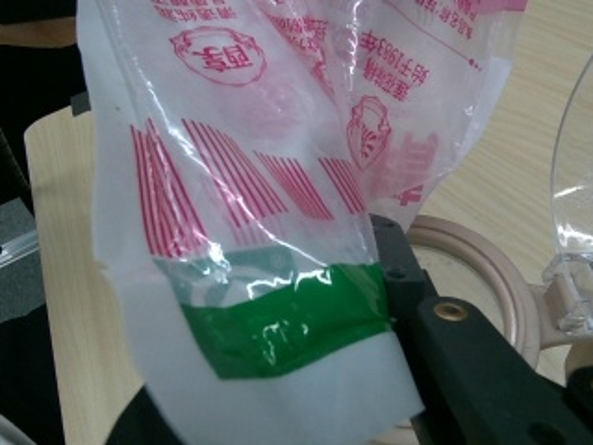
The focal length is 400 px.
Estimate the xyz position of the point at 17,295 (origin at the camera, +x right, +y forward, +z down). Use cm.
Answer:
(-80.3, 121.3, 21.2)

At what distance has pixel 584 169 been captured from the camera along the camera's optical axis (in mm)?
110

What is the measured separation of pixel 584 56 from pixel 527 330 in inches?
14.04

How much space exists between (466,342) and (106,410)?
0.226 m

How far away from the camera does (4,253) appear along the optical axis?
4.377 feet

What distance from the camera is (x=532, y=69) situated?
336mm

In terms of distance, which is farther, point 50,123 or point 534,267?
point 50,123

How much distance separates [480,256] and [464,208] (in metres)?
0.149

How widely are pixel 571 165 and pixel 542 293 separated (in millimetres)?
38

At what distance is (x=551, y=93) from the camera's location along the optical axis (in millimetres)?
312

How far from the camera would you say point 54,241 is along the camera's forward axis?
1.069 feet

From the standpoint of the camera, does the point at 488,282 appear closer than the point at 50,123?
Yes

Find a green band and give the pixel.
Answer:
(290,321)

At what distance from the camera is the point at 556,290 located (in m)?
0.100

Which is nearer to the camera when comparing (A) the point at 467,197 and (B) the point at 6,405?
(A) the point at 467,197

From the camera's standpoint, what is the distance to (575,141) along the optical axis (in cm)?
10.6

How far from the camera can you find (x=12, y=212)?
1465 mm

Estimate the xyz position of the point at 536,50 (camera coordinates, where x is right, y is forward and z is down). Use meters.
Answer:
(0.221, 0.354, -0.158)
